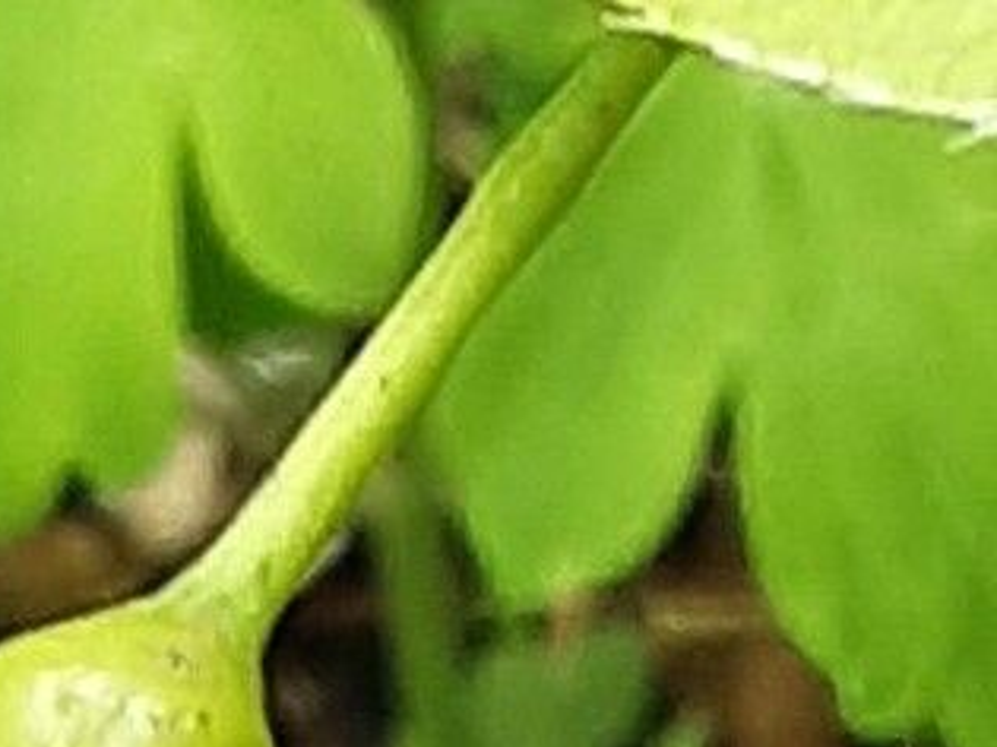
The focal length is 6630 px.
the green plant stem at (416, 349) z-depth - 17.8cm
